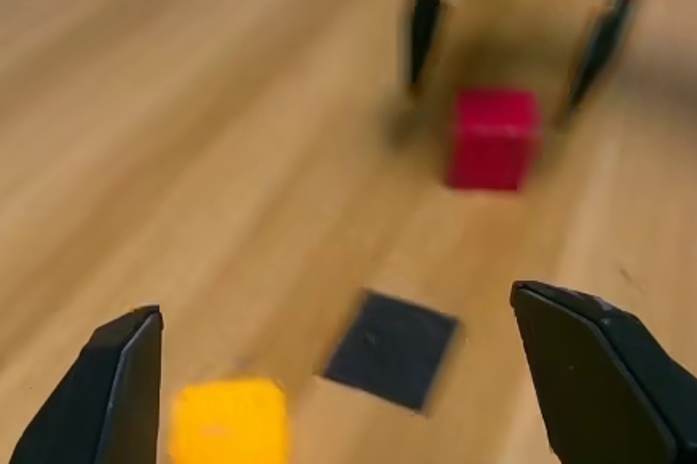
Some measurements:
(1) Would carrying the yellow block located at (232,423) to the red block located at (496,142) move it farther from the camera or closer to the camera?
Solution: farther
(2) Toward which side of the frame must the yellow block located at (232,423) be moved to get to the red block located at (496,142)? Say left or right.
Solution: right
(3) Is the red block located at (496,142) more than 2.7 cm in width? (Y/N)
Solution: Y
(4) The direction from the red block located at (496,142) to the yellow block located at (232,423) in the image: down or up?
Solution: down
